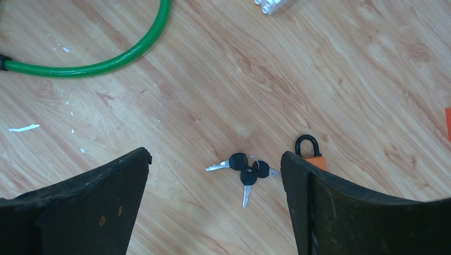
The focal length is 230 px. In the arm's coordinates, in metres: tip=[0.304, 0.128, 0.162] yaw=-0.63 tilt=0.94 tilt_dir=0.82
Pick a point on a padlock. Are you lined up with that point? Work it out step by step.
Padlock: pixel (317, 158)
Spot straight below the gripper: (202, 146)
Gap right in the image ≈ 0.147 m
Gap up in the image ≈ -0.017 m
Image right, in the arm's axes = (cos(yaw), sin(yaw)) = (cos(-0.63), sin(-0.63)) = (0.808, -0.589)
Image up, in the arm's axes = (-sin(yaw), cos(yaw)) = (0.589, 0.808)
Move = gap right × image right + gap up × image up = 0.147 × (0.808, -0.589) + (-0.017) × (0.589, 0.808) = (0.109, -0.100) m
Goal = tip + move = (0.304, 0.128) + (0.109, -0.100) = (0.413, 0.028) m
Length of the move = √(0.109² + (-0.100)²) = 0.148 m
Lined up (within 0.02 m)? 0.148 ≥ 0.02, so no
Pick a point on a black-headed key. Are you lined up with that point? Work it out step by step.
Black-headed key: pixel (248, 177)
Spot straight below the gripper: (202, 146)
Gap right in the image ≈ 0.057 m
Gap up in the image ≈ -0.041 m
Image right, in the arm's axes = (cos(yaw), sin(yaw)) = (cos(-0.63), sin(-0.63)) = (0.808, -0.589)
Image up, in the arm's axes = (-sin(yaw), cos(yaw)) = (0.589, 0.808)
Move = gap right × image right + gap up × image up = 0.057 × (0.808, -0.589) + (-0.041) × (0.589, 0.808) = (0.022, -0.067) m
Goal = tip + move = (0.304, 0.128) + (0.022, -0.067) = (0.326, 0.061) m
Length of the move = √(0.022² + (-0.067)²) = 0.071 m
Lined up (within 0.02 m)? 0.071 ≥ 0.02, so no
